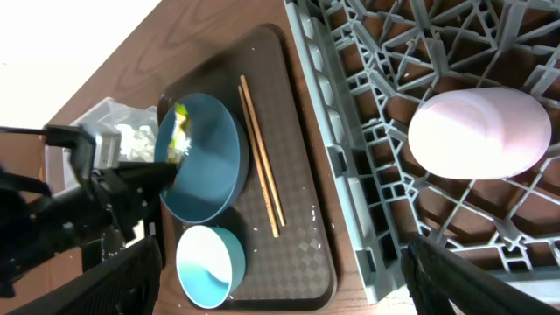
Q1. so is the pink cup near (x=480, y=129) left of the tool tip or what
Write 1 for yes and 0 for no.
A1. 0

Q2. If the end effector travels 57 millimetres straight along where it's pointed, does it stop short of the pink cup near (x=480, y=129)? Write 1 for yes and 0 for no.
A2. 1

